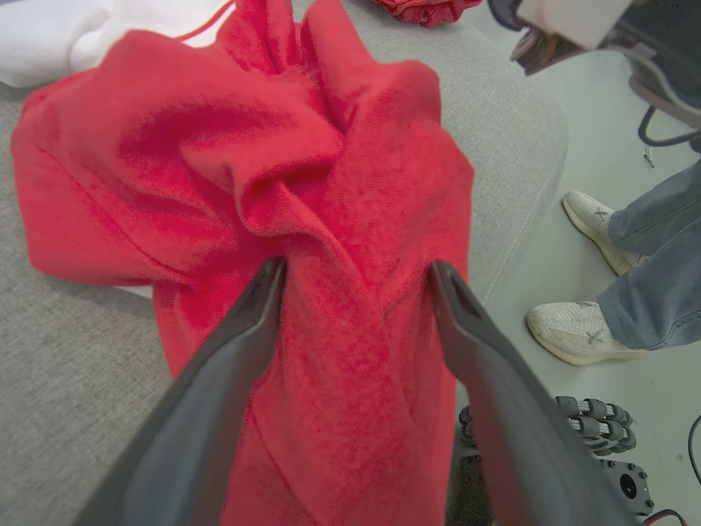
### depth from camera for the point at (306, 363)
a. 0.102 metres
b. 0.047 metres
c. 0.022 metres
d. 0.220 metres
a

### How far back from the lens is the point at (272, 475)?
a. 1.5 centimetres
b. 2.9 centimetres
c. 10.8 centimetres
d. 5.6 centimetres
c

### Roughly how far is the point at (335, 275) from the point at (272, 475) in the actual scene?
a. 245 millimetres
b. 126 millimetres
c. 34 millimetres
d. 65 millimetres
d

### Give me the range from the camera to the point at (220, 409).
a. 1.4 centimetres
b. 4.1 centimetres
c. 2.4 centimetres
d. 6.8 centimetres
d

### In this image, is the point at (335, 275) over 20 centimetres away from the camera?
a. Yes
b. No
b

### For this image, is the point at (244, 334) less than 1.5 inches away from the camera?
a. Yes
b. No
b

